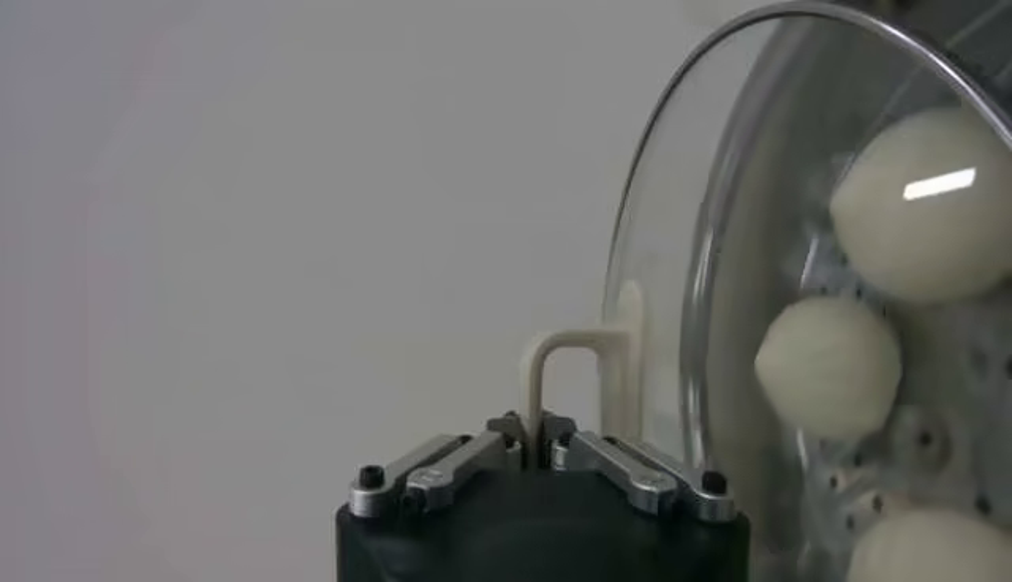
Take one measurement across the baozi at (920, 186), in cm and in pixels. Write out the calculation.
Physical span ≈ 7.8 cm
Opposite edges: (920, 113), (920, 304)
Span in pixels = 304 − 113 = 191 px
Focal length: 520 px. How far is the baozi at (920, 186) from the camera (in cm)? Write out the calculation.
Depth = focal length × physical span / span in pixels = 520 × 7.8 / 191 = 21.2 cm
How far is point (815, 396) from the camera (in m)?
0.251
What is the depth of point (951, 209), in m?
0.192
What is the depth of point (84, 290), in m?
0.511
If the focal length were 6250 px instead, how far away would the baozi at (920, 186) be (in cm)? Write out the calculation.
Depth = focal length × physical span / span in pixels = 6250 × 7.8 / 191 = 255.2 cm
